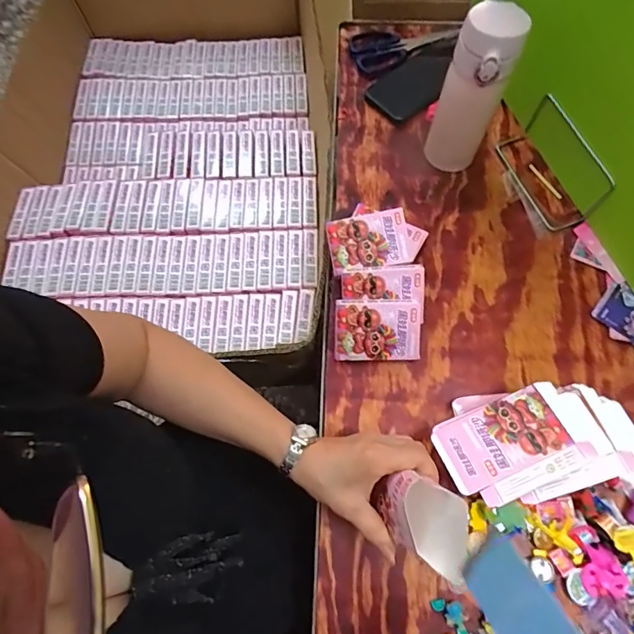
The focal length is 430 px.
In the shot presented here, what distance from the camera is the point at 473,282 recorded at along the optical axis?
53.0 centimetres

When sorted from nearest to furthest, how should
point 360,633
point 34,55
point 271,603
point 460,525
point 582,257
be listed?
point 460,525 < point 360,633 < point 271,603 < point 582,257 < point 34,55

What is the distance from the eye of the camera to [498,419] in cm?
43.0

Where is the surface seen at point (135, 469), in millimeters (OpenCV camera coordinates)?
(-183, 153, 438)

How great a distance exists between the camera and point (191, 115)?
782 millimetres

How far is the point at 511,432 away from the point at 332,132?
0.449 m

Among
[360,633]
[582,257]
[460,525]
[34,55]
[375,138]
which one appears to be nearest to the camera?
[460,525]

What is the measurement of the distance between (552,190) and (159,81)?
0.714 m

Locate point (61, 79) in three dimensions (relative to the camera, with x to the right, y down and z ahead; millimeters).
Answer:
(-488, -454, 827)

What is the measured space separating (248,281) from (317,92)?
398 mm

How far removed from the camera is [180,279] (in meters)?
0.599

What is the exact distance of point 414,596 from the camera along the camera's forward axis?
0.420 meters

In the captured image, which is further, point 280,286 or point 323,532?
point 280,286

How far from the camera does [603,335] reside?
0.502m

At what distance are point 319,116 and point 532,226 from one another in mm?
421

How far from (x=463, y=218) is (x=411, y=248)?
10.5cm

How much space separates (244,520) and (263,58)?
30.48 inches

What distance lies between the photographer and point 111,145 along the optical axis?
2.554ft

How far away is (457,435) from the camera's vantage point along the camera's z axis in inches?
16.86

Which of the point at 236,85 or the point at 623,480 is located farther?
the point at 236,85

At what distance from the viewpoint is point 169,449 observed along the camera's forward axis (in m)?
0.441

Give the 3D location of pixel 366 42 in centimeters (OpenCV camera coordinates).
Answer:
(7.5, -41.7, 65.1)
